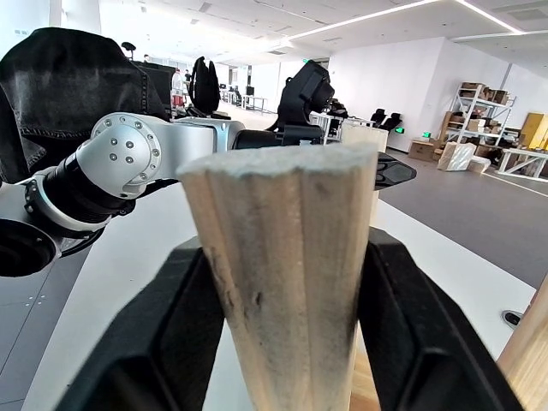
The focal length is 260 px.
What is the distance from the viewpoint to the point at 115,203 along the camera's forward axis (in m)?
0.227

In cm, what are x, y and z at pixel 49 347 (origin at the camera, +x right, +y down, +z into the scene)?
(-23.9, 13.3, 26.6)

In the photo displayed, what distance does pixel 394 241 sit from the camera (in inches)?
2.89

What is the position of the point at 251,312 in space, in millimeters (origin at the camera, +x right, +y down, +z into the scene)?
(-8, 26, 72)

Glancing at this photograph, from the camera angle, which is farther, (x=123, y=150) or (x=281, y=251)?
(x=123, y=150)

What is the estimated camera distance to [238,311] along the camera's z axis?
0.073 metres

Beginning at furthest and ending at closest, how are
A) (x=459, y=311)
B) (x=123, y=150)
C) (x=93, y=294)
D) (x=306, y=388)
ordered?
(x=93, y=294) > (x=123, y=150) > (x=306, y=388) > (x=459, y=311)

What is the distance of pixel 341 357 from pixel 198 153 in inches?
7.84

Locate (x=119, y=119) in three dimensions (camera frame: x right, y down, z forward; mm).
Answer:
(-128, -79, 207)

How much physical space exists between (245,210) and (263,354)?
0.157 ft

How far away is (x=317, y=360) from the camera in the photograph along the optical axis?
0.080 meters

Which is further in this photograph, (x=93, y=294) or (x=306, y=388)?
(x=93, y=294)

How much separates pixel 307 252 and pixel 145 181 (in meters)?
0.205

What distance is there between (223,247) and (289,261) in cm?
1.7

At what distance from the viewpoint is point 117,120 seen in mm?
207

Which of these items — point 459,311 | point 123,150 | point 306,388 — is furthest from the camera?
point 123,150

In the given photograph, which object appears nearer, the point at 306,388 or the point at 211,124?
the point at 306,388

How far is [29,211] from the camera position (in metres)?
0.218

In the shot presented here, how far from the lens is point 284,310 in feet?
0.230

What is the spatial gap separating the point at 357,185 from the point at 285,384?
7.0 cm

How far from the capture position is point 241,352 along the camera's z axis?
3.24 inches

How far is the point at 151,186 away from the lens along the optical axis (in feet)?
0.803
